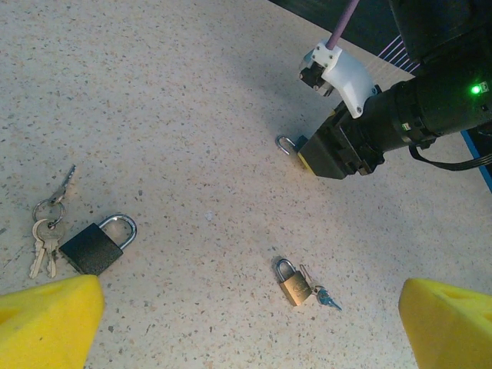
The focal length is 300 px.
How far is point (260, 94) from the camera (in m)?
0.40
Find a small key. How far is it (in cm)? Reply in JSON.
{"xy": [51, 234], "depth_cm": 20.9}
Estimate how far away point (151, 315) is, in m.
0.22
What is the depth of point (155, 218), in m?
0.25
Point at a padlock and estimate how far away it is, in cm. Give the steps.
Location: (91, 251)
Edge pixels: (73, 266), (130, 217)
Size in the image = √((130 - 73)² + (266 - 217)²) = 75 px
Actual size ≈ 5.2 cm
Depth = focal length × actual size / size in the image = 300 × 5.2 / 75 = 20.8 cm
